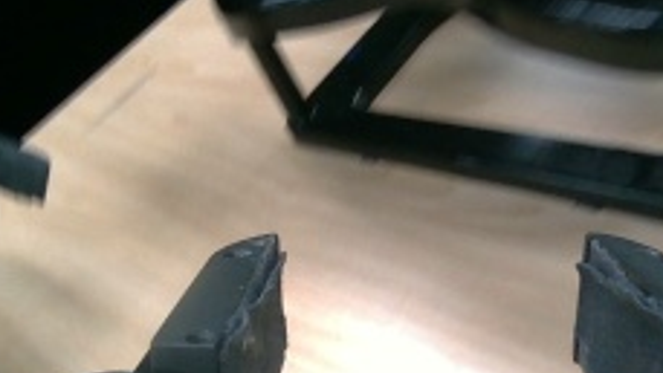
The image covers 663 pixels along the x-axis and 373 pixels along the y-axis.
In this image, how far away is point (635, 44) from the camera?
0.186 m

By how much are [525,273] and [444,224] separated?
0.171 feet

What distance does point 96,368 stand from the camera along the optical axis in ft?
1.096

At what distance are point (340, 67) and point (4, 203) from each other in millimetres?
291

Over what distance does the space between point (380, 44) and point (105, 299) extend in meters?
0.232

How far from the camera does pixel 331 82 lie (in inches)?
16.18

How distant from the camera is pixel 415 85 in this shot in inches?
15.44

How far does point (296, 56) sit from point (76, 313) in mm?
237

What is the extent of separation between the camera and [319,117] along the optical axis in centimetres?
38.8

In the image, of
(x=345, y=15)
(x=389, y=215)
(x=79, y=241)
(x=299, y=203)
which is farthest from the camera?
(x=79, y=241)

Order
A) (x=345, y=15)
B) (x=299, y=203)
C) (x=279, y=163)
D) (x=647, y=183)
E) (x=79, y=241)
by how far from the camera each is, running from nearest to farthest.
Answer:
(x=647, y=183)
(x=345, y=15)
(x=299, y=203)
(x=279, y=163)
(x=79, y=241)

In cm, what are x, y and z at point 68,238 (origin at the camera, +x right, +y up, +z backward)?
(-17.6, -3.6, -43.6)

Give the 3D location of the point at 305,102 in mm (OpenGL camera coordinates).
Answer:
(-15, 49, -386)

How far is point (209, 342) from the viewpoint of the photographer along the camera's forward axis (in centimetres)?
6.8

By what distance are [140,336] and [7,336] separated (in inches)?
4.22

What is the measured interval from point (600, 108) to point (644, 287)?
0.258 m

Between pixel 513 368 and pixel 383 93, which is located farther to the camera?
pixel 383 93

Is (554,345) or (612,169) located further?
(612,169)

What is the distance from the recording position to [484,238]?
28.5 cm

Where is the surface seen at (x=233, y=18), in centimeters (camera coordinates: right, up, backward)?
(-4.5, 7.8, -30.9)

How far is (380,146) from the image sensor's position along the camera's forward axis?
347 mm

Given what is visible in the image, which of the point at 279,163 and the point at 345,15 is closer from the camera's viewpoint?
the point at 345,15

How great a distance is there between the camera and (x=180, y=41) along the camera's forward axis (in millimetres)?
591
